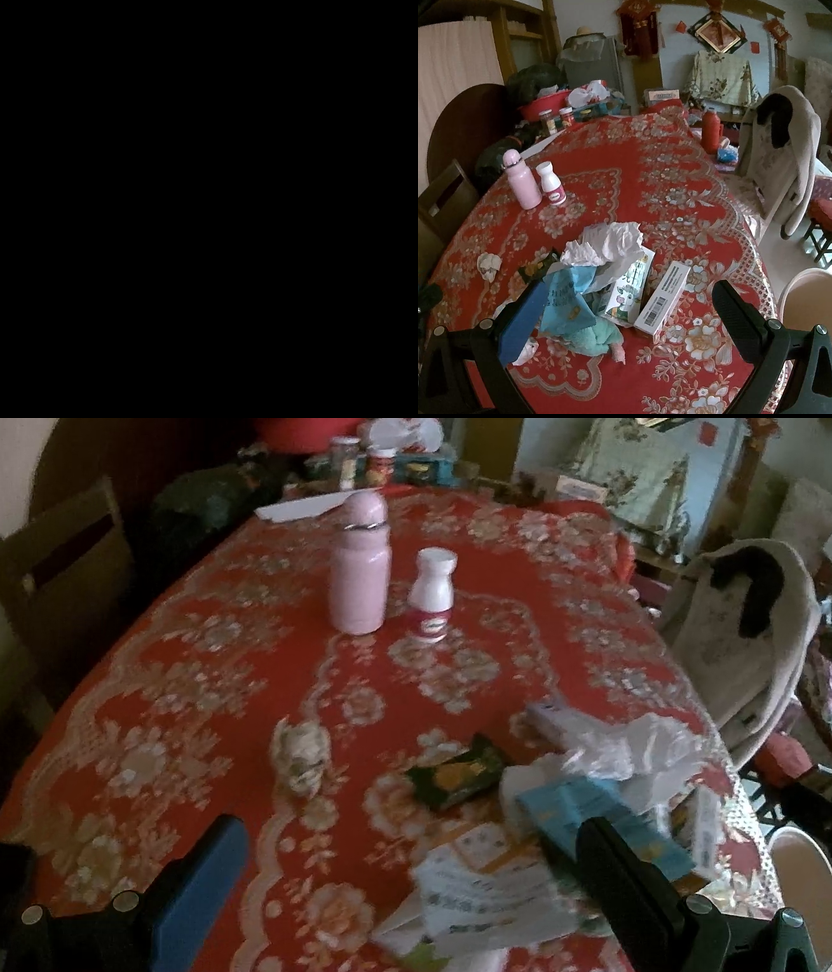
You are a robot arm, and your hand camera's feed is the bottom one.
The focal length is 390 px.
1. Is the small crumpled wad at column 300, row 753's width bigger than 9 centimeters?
Nope
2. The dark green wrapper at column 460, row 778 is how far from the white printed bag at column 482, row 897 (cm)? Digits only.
10.7
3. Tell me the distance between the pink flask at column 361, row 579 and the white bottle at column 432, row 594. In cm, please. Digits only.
8.2
